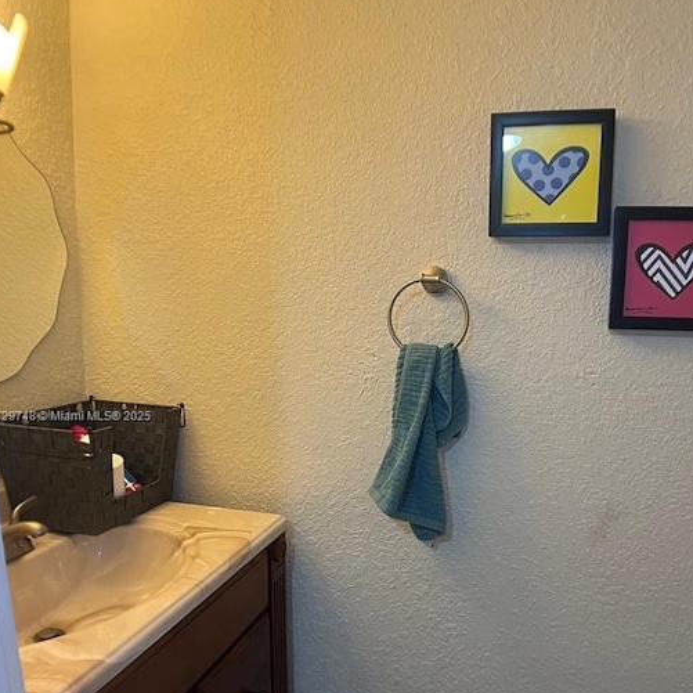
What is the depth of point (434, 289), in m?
1.264
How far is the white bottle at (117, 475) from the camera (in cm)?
127.7
